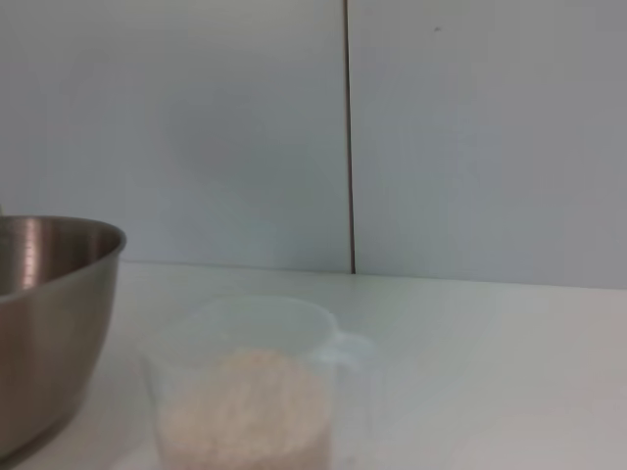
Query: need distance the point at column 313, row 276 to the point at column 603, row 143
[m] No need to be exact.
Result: 0.27 m.
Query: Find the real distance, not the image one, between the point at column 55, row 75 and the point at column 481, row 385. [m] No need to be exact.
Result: 0.51 m.
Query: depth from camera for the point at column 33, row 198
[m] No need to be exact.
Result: 0.65 m.
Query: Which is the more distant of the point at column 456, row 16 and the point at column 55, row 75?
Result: The point at column 55, row 75.
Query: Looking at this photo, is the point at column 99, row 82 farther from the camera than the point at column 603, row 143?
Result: Yes.
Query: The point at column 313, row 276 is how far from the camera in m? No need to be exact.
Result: 0.57 m.
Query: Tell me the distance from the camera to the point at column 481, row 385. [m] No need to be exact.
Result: 0.34 m.
